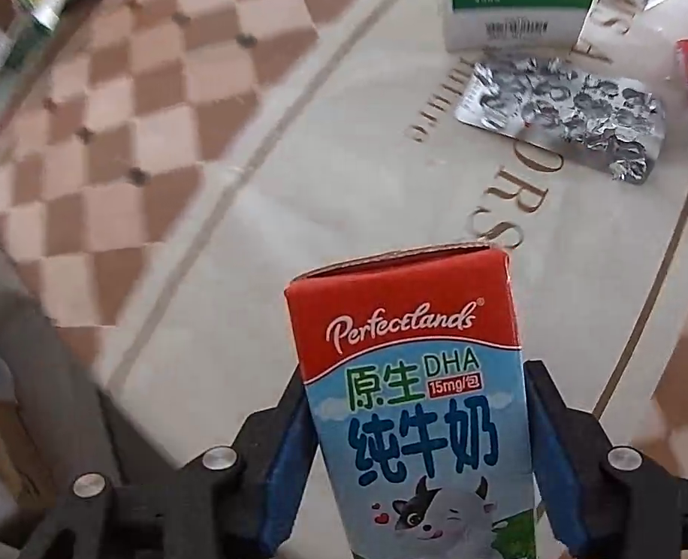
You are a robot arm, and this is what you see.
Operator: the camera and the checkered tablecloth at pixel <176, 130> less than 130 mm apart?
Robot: nope
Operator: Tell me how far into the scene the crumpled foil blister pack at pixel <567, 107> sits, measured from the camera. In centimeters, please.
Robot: Approximately 23.3 cm.
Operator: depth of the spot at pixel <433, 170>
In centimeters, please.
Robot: I'd say 24.3 cm.
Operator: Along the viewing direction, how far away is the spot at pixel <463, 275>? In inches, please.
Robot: It's roughly 3.7 in from the lens.
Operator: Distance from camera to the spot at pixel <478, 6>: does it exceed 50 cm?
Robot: nope
